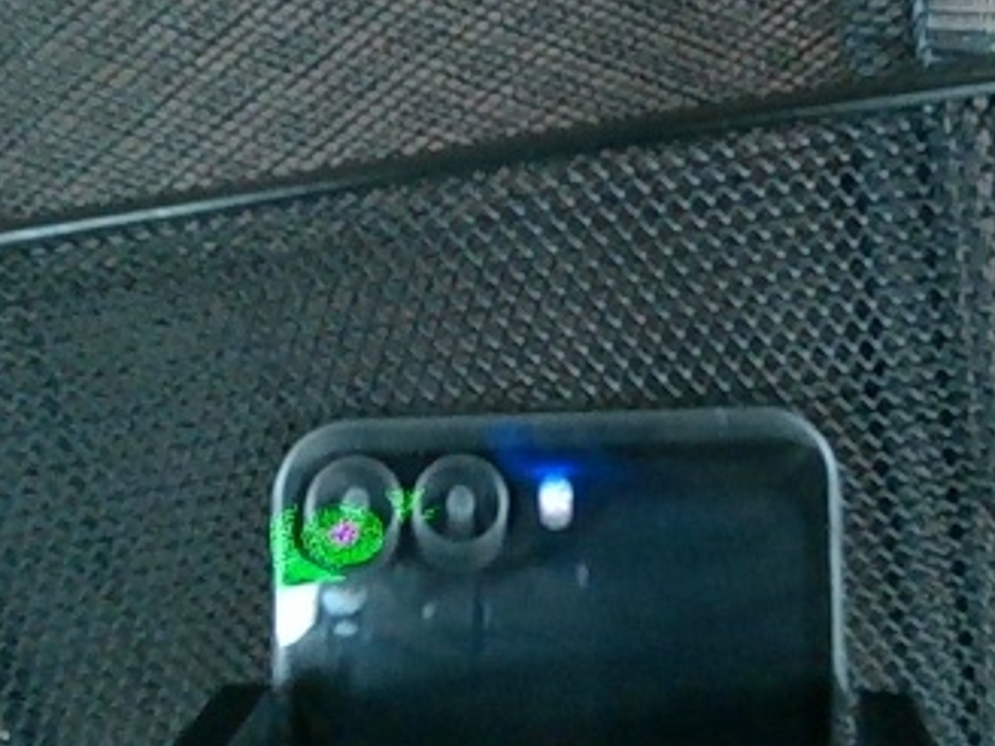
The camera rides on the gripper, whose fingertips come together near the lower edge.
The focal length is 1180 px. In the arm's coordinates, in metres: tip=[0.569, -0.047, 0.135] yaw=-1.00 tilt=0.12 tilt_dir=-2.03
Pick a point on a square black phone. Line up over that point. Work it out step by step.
Square black phone: at (559, 714)
Going straight down, the gripper lands at: (576, 735)
Gap right in the picture: about -0.002 m
Gap up in the picture: about 0.014 m
Picture right, in the arm's axes = (cos(yaw), sin(yaw)) = (cos(-1.00), sin(-1.00)) = (0.540, -0.841)
Picture up, in the arm's axes = (-sin(yaw), cos(yaw)) = (0.841, 0.540)
Move = gap right * picture right + gap up * picture up = -0.002 * (0.540, -0.841) + 0.014 * (0.841, 0.540) = (0.011, 0.009) m
Target = tip + move = (0.569, -0.047) + (0.011, 0.009) = (0.580, -0.038) m
Length of the move = sqrt(0.011^2 + 0.009^2) = 0.014 m
Already lined up (within 0.02 m)? 0.014 < 0.02, so yes
